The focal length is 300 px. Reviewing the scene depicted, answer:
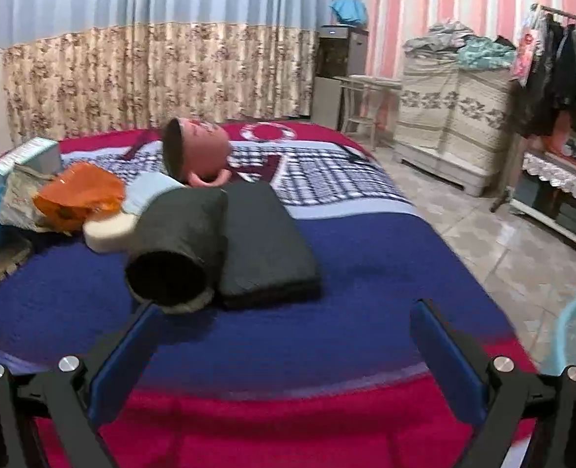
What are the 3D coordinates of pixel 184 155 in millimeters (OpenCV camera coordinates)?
(-112, -84, 307)

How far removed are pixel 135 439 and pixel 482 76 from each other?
2005mm

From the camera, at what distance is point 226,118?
2566 mm

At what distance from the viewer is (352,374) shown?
0.153m

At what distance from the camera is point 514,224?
1417 mm

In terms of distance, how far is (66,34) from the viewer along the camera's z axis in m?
1.357

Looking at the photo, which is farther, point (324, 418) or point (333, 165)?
point (333, 165)

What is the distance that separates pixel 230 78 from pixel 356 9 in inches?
52.88

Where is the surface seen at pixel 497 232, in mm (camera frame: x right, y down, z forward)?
(1113, 11, 1327)

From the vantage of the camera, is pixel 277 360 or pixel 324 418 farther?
pixel 277 360

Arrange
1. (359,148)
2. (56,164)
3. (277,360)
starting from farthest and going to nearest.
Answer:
(359,148), (56,164), (277,360)

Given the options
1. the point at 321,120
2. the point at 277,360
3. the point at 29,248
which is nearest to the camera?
the point at 277,360

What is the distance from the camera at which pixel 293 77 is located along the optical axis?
104.29 inches

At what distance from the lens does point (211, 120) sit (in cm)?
248.5

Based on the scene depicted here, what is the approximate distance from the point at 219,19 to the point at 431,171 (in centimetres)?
206.1

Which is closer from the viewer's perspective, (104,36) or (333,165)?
(333,165)

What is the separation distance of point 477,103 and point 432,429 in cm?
189.9

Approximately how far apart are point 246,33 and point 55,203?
2.614m

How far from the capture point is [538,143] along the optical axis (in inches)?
55.64

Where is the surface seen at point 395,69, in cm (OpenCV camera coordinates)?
(95.4, -142.6, 225.7)

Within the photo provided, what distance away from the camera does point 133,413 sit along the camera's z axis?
11.7 centimetres

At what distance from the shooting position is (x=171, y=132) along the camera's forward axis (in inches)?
12.93

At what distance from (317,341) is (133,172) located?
306mm
